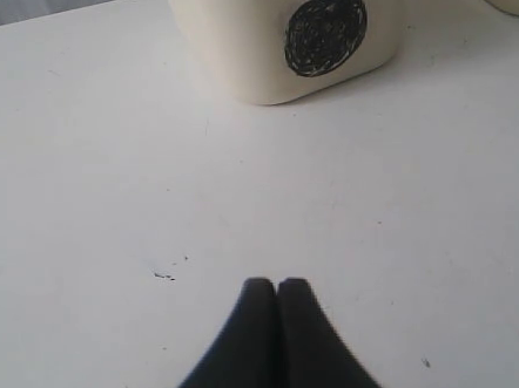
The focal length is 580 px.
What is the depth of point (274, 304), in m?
0.10
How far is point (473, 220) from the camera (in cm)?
32.4
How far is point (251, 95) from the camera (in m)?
0.45
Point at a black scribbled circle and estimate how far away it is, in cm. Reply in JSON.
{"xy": [325, 31], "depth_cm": 42.0}
